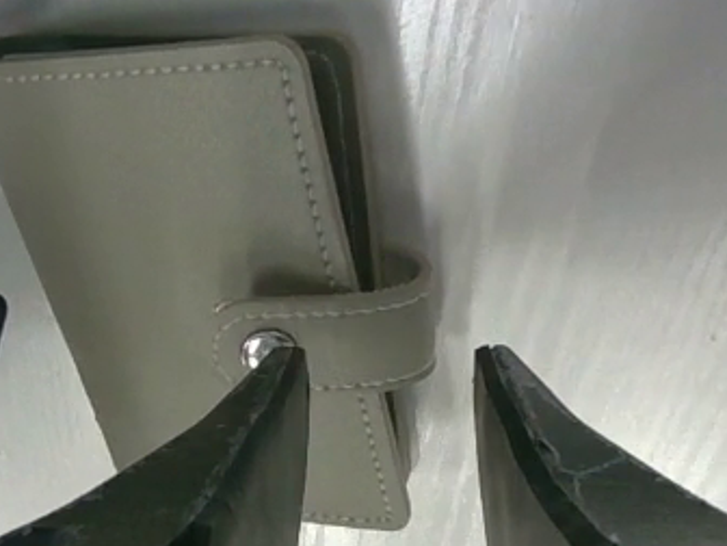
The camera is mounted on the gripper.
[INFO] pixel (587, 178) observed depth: 15.5 cm
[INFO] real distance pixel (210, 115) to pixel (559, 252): 6.4 cm
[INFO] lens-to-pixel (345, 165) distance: 15.8 cm
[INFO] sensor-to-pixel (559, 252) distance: 16.5 cm
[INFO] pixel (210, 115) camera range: 15.1 cm
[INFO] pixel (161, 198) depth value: 16.5 cm
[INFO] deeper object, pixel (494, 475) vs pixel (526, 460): pixel (494, 475)
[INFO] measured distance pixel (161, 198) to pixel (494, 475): 7.9 cm
